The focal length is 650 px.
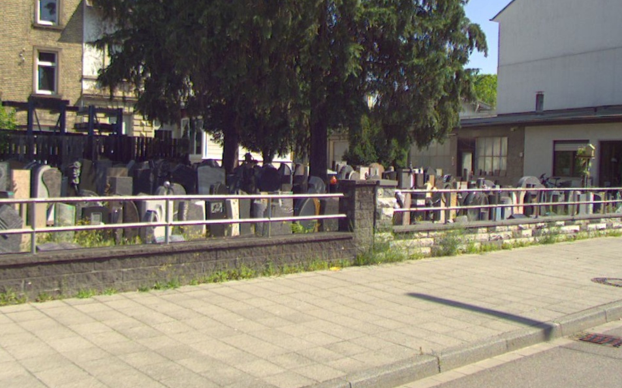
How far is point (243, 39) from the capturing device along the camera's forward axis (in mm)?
12865

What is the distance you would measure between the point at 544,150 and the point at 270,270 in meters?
23.6

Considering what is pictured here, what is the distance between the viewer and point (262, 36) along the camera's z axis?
1289 centimetres

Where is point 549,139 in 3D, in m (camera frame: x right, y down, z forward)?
(10.01, -2.23, 28.03)

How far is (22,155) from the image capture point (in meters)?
18.5

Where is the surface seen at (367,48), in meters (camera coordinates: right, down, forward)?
(1.26, -3.22, 14.91)

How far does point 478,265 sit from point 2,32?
25334mm

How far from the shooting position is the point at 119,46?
56.2 ft

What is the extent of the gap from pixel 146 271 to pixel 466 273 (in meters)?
4.30

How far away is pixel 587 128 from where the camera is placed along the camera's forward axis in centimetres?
2654

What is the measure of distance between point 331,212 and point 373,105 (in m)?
5.53

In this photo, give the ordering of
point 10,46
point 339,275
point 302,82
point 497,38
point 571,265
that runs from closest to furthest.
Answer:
point 339,275, point 571,265, point 302,82, point 10,46, point 497,38

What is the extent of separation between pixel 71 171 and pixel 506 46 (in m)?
29.1

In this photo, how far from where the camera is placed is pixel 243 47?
12.8 metres

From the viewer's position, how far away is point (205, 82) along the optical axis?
13425 millimetres

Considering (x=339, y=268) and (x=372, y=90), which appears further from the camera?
(x=372, y=90)

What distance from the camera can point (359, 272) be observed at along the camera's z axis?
329 inches

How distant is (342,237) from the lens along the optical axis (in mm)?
8702

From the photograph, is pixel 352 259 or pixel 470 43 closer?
pixel 352 259

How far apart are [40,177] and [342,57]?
667 centimetres

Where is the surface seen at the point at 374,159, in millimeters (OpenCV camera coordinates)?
(2505, -1355, 26322)

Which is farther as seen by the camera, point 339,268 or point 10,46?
point 10,46

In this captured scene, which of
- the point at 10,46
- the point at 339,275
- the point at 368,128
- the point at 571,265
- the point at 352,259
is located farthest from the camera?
the point at 10,46
